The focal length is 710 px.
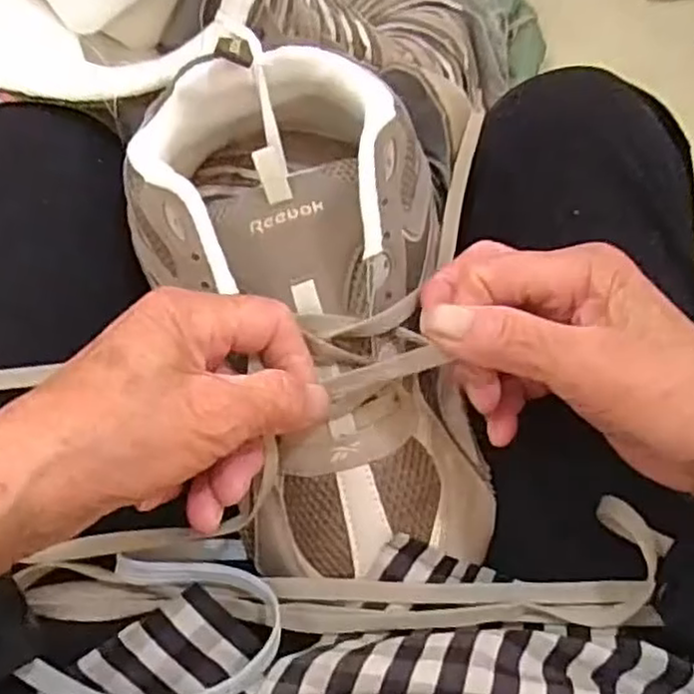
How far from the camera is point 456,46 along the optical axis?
780 mm

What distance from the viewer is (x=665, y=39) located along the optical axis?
1.04 metres

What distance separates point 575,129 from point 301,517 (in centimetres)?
22.1

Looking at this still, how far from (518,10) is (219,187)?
31.16 inches

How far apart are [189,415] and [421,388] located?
0.398 feet

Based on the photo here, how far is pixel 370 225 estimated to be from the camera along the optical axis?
0.27 m

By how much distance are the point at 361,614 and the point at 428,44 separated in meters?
0.66

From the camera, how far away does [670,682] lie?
0.850 feet

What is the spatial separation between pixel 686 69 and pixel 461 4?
0.40 m

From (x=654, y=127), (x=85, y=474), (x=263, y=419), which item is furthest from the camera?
(x=654, y=127)

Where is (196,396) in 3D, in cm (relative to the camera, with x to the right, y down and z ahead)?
(-4.7, 1.6, 22.4)

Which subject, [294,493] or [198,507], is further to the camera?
[294,493]

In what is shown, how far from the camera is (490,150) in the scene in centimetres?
36.9

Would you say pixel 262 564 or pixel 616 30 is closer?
pixel 262 564

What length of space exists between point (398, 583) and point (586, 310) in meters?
0.13

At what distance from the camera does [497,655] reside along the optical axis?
0.25 metres

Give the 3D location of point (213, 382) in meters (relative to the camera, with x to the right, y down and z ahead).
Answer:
(-0.043, 0.011, 0.230)

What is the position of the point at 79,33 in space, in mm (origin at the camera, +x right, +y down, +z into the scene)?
(-145, -170, 385)

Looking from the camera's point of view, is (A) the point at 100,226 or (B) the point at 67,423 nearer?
(B) the point at 67,423

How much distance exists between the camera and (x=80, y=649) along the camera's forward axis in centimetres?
26.8

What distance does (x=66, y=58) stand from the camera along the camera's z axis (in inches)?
14.94

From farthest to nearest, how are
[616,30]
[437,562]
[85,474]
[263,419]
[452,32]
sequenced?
[616,30] > [452,32] > [437,562] > [263,419] > [85,474]

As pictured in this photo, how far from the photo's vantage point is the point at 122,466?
20.8 centimetres
